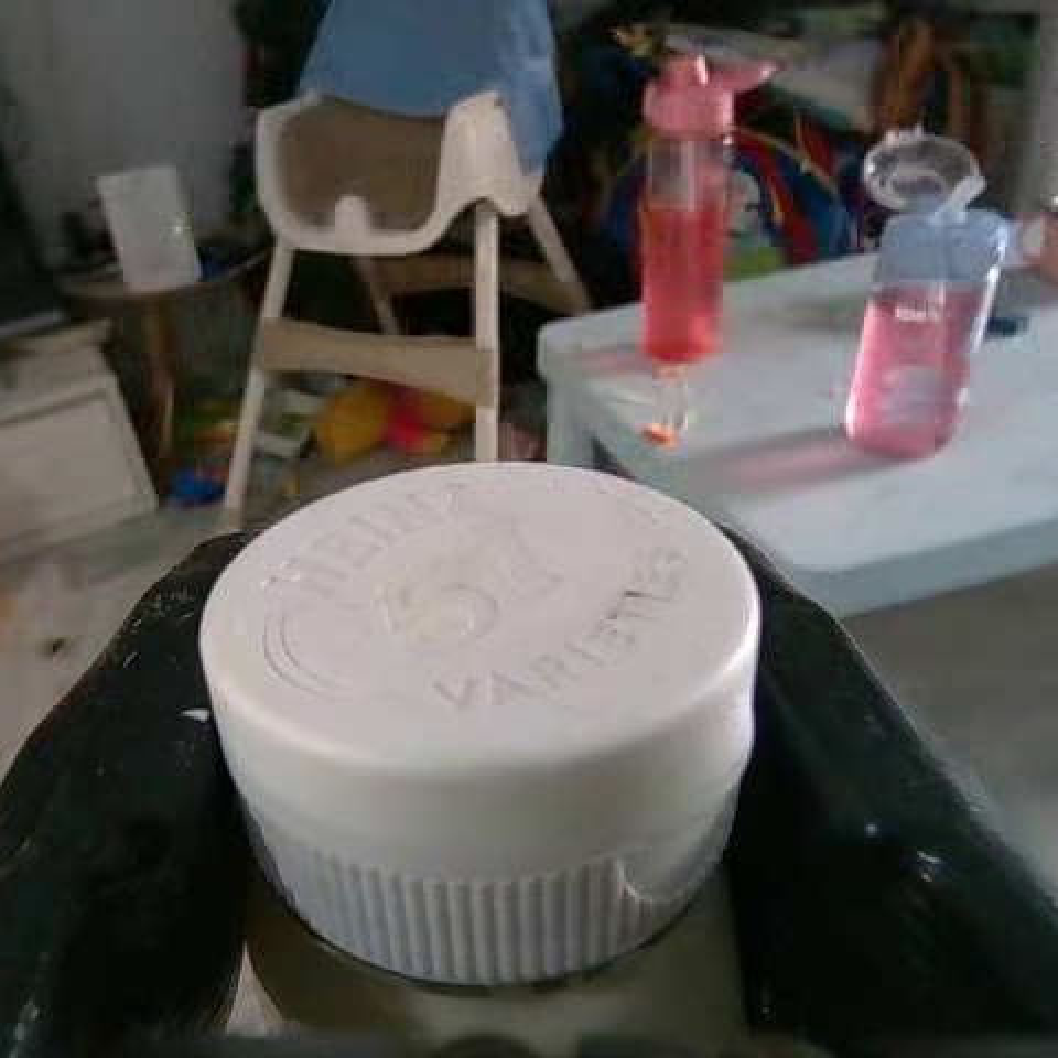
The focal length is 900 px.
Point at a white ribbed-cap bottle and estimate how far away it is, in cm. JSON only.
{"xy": [474, 662], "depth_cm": 6.0}
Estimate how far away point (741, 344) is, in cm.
90.5
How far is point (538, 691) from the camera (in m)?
0.058
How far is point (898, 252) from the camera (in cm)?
64.0
